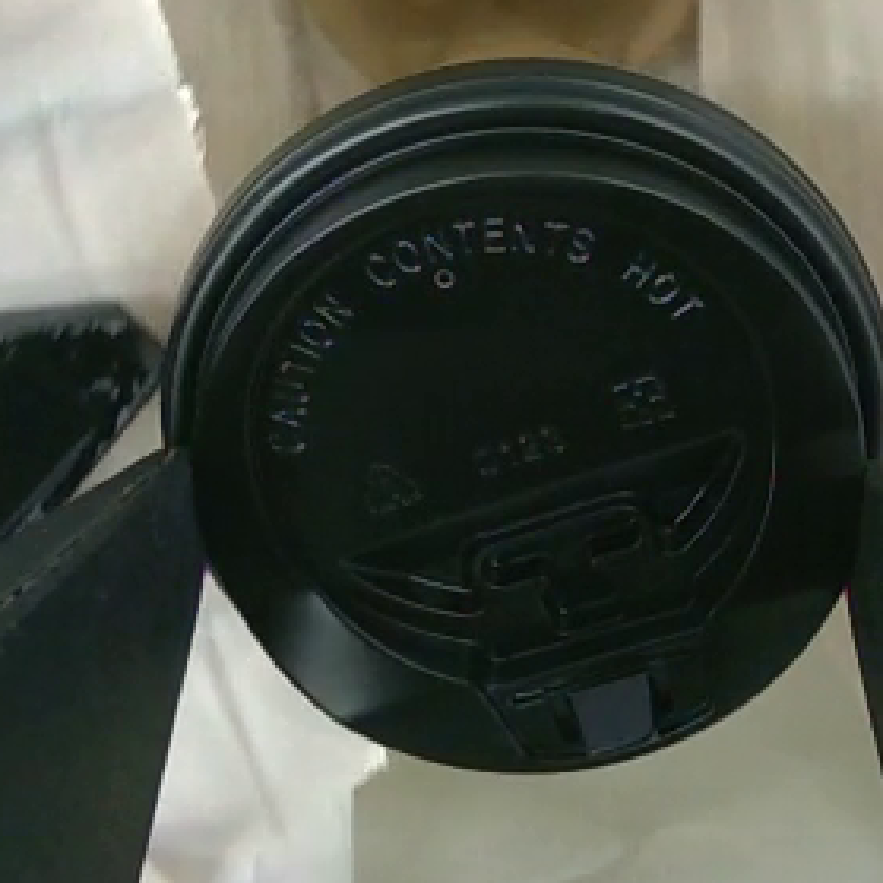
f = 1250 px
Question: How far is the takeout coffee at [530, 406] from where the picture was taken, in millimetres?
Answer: 137 mm

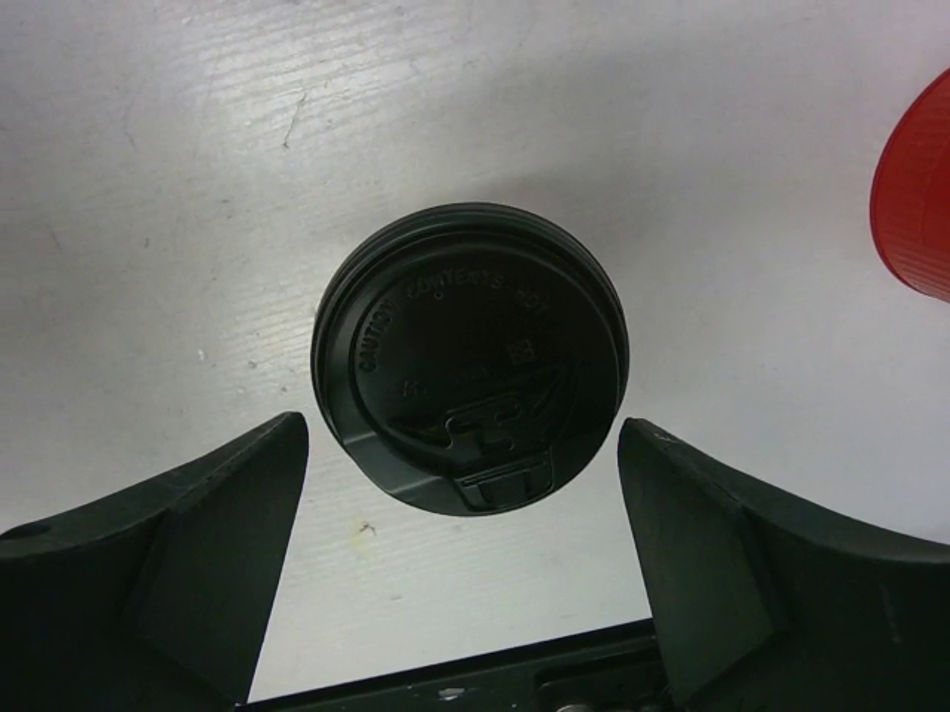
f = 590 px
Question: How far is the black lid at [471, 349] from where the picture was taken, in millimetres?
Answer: 151 mm

